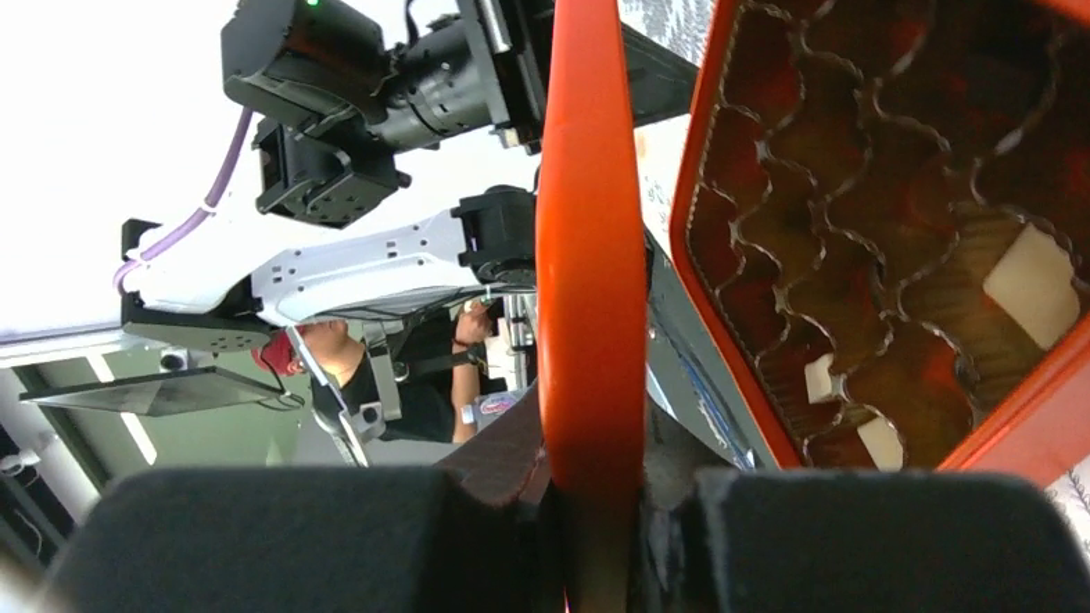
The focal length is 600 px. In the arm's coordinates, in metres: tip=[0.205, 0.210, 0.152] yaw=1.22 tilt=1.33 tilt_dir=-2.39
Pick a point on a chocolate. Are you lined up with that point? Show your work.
Chocolate: at (1033, 280)
Spot straight below the gripper: (1031, 295)
Offset right in the image ≈ -0.002 m
Offset up in the image ≈ 0.005 m
Image right, in the arm's axes = (cos(yaw), sin(yaw)) = (cos(1.22), sin(1.22)) = (0.344, 0.939)
Image up, in the arm's axes = (-sin(yaw), cos(yaw)) = (-0.939, 0.344)
Move = offset right × image right + offset up × image up = -0.002 × (0.344, 0.939) + 0.005 × (-0.939, 0.344) = (-0.005, 0.000) m
Goal = tip + move = (0.205, 0.210) + (-0.005, 0.000) = (0.200, 0.210) m
Length of the move = √((-0.005)² + 0.000²) = 0.005 m
Lined up (within 0.02 m)? 0.005 < 0.02, so yes
